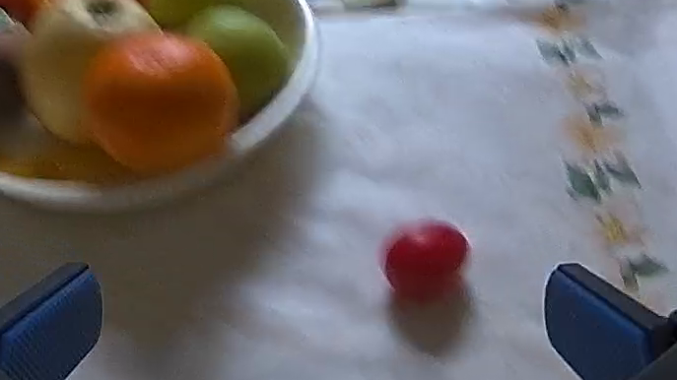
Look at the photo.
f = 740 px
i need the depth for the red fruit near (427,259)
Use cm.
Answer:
26.5 cm
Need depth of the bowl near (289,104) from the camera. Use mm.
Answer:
309 mm
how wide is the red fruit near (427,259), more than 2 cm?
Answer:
yes
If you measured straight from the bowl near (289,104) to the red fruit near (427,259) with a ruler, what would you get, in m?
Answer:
0.089 m
